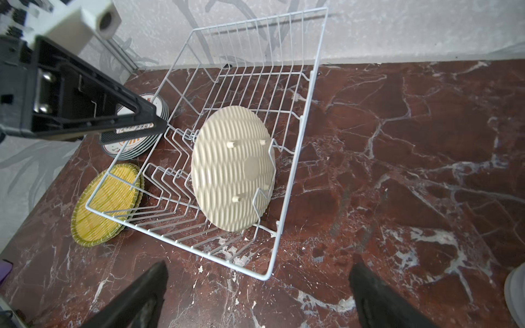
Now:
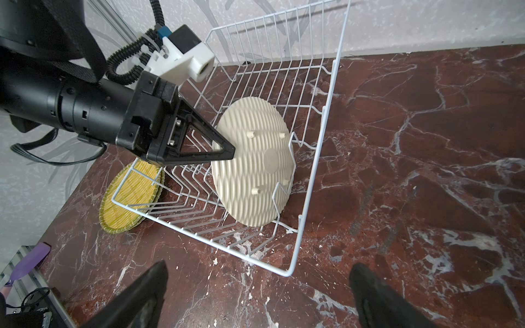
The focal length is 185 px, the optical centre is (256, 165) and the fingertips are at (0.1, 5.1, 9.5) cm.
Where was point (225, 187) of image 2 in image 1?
[206, 197]
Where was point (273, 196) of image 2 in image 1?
[254, 201]
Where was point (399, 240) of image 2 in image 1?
[374, 238]
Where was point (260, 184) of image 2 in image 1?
[241, 192]
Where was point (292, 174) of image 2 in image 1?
[272, 179]
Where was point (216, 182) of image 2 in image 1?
[197, 193]
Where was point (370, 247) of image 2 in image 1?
[348, 247]
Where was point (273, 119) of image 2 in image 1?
[254, 127]
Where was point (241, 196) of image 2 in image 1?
[222, 205]
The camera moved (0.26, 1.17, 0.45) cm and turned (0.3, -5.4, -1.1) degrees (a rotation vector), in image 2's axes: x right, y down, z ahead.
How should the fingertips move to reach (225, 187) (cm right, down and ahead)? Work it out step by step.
In image 1: (206, 197)
Lens distortion: small, but non-square pixels can throw off triangulation
Estimated depth ≈ 22.9 cm
Right of the camera = (x - centre x) × depth / focal length = (225 - 256) × 22.9 / 185 = -3.8 cm
Down from the camera = (y - centre y) × depth / focal length = (187 - 165) × 22.9 / 185 = 2.7 cm
Offset = (right, down, depth) - fingertips = (-3.8, 2.7, 22.9) - (0.1, 5.1, 9.5) = (-3.9, -2.4, 13.4) cm
Between the fingers? no
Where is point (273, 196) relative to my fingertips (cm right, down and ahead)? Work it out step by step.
In image 1: (254, 201)
Lens distortion: small
Without the rotation = (254, 201) rotated by (-0.3, 5.4, 1.1) degrees = (271, 202)
Disparity in y = 202 - 196 = 6 px, too small to triangulate
Estimated depth ≈ 26.9 cm
Right of the camera ≈ 2.5 cm
Down from the camera ≈ 4.2 cm
Offset = (right, down, depth) - fingertips = (2.5, 4.2, 26.9) - (0.1, 5.1, 9.5) = (2.4, -0.9, 17.4) cm
Between the fingers? no
